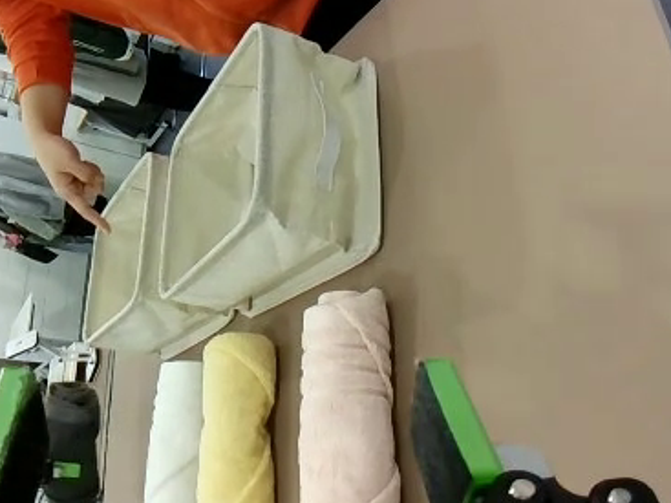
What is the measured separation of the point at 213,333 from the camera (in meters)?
0.886

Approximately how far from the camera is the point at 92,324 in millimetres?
993

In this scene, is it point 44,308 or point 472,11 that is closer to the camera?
point 472,11

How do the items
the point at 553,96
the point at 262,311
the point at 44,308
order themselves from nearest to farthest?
1. the point at 553,96
2. the point at 262,311
3. the point at 44,308

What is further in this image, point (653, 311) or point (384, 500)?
point (384, 500)

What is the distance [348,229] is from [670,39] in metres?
0.325

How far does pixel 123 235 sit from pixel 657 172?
2.888 ft

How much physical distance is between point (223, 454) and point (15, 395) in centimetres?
56.7

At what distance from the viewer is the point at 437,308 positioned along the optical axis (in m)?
0.526

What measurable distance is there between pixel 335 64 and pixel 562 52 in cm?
26.7

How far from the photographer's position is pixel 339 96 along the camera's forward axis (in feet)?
2.129

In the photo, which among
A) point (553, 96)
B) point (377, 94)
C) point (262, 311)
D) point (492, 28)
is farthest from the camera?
point (262, 311)

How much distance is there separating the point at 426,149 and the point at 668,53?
240 millimetres

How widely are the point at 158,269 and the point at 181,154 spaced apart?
0.155 metres

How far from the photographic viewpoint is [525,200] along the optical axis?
0.468 meters

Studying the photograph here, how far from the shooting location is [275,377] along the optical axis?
0.706 metres

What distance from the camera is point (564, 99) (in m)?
0.447

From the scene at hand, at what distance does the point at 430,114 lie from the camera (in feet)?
1.891

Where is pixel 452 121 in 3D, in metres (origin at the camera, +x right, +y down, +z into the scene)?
(0.100, -0.108, 0.548)

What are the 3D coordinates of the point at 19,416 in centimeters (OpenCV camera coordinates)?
(-5.7, 3.1, 11.0)

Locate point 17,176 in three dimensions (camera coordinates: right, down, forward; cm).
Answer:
(-131.6, -30.4, 252.0)

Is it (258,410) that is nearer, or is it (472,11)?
(472,11)

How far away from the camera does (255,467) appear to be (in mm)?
650
